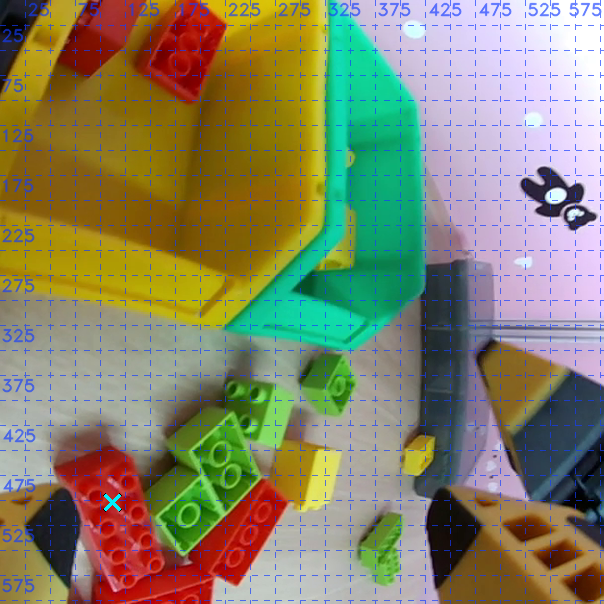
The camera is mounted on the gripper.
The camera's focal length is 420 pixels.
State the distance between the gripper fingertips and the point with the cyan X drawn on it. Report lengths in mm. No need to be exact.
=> Approx. 93 millimetres
